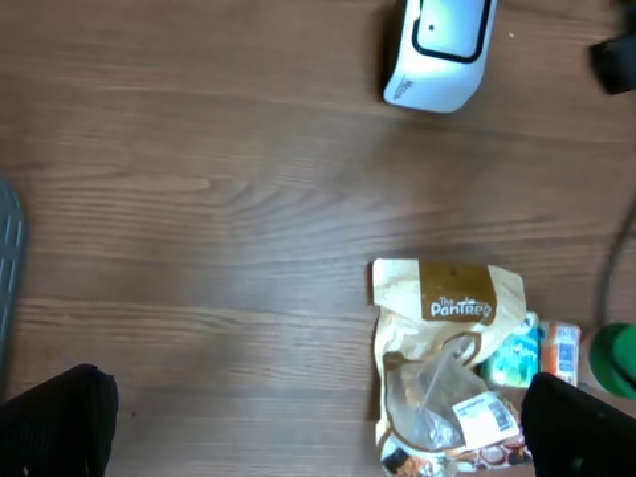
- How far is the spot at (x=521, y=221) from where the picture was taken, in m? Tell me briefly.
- In camera coordinates, the spot at (x=521, y=221) has a depth of 0.478 m.
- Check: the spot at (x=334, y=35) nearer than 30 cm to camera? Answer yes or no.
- No.
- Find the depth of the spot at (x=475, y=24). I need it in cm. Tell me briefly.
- The depth of the spot at (x=475, y=24) is 41.5 cm.
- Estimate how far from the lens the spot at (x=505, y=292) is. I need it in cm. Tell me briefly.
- The spot at (x=505, y=292) lies at roughly 40.9 cm from the camera.
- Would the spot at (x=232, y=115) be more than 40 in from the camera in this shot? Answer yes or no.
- No.
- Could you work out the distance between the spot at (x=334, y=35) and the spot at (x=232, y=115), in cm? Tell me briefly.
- distance from the spot at (x=334, y=35) to the spot at (x=232, y=115) is roughly 14.8 cm
